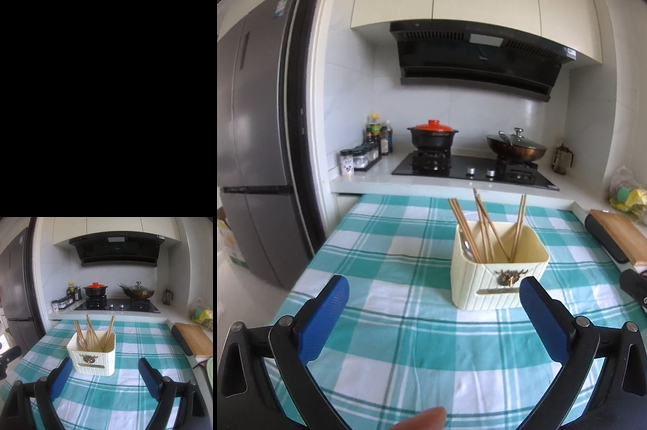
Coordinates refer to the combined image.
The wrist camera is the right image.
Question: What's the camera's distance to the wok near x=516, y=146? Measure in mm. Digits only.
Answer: 810

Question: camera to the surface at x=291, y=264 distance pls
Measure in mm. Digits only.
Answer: 960

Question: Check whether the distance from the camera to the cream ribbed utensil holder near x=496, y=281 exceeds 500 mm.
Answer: No.

